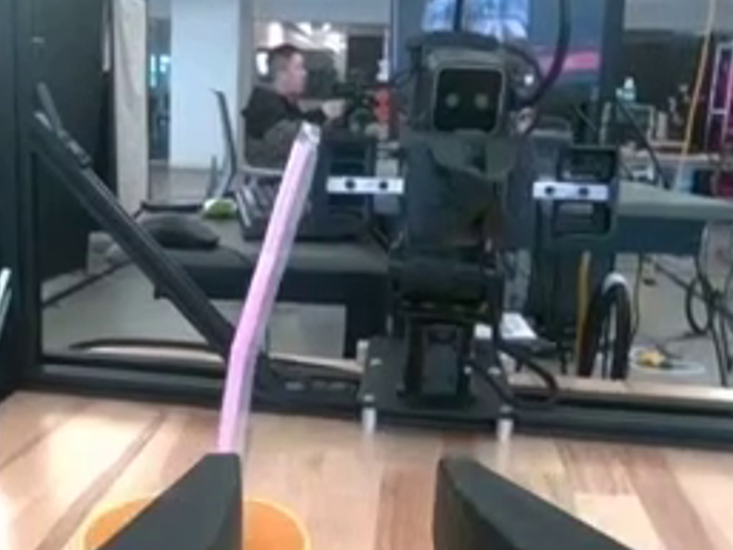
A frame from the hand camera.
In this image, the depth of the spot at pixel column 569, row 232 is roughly 618 millimetres.
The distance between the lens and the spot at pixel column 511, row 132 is 627 millimetres.
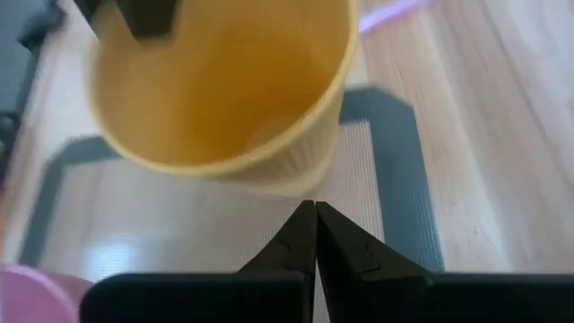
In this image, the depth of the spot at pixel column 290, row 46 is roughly 131 millimetres.
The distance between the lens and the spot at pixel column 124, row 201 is 192 millimetres.
